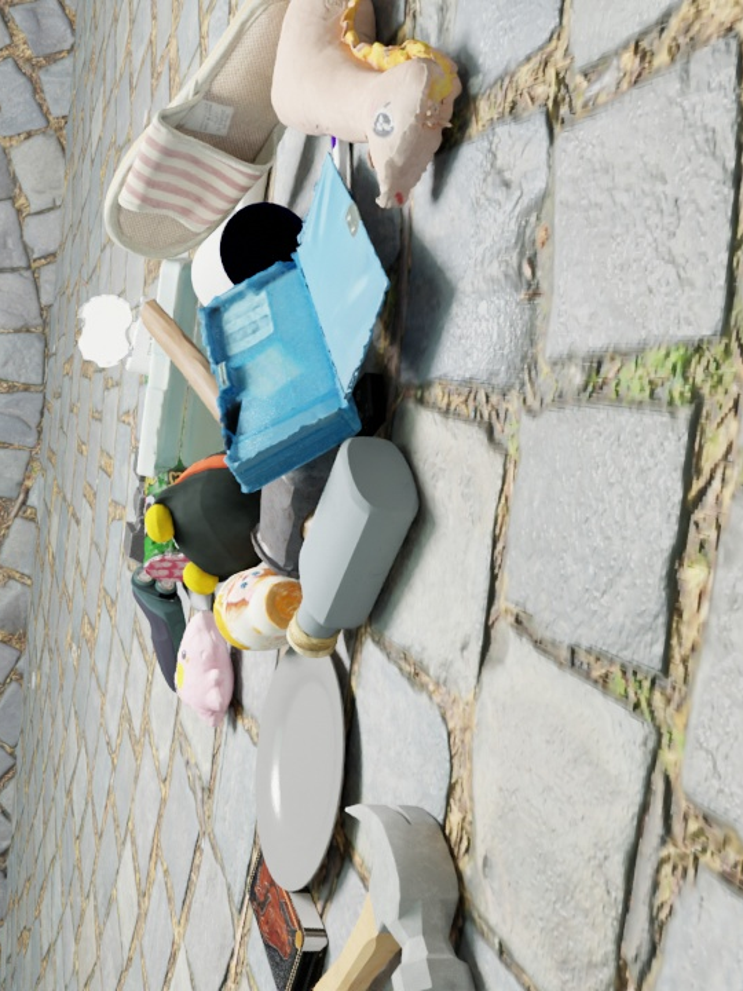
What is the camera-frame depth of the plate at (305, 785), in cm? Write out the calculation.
Opposite edges: (308, 657), (290, 891)
True size parallel to the image plane ≈ 16.9 cm
Apparent size = √((308 − 290)² + (891 − 657)²) = 235 px
Focal length ≈ 1260 px
Distance from the camera = focal length × true size ÷ apparent size = 1260 × 16.9 ÷ 235 = 90.6 cm
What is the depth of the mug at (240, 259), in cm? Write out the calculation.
Opposite edges: (191, 274), (301, 218)
True size parallel to the image plane ≈ 10.1 cm
Apparent size = √((301 − 191)² + (274 − 218)²) = 123 px
Distance from the camera = focal length × true size ÷ apparent size = 1260 × 10.1 ÷ 123 = 103.5 cm
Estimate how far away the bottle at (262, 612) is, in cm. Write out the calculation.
Opposite edges: (212, 607), (298, 607)
True size parallel to the image plane ≈ 6.4 cm
Apparent size = 298 − 212 = 86 px
Distance from the camera = focal length × true size ÷ apparent size = 1260 × 6.4 ÷ 86 = 93.8 cm
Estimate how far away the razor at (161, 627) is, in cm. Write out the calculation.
Opposite edges: (134, 572), (175, 687)
True size parallel to the image plane ≈ 12.5 cm
Apparent size = √((175 − 134)² + (687 − 572)²) = 122 px
Distance from the camera = focal length × true size ÷ apparent size = 1260 × 12.5 ÷ 122 = 129.1 cm
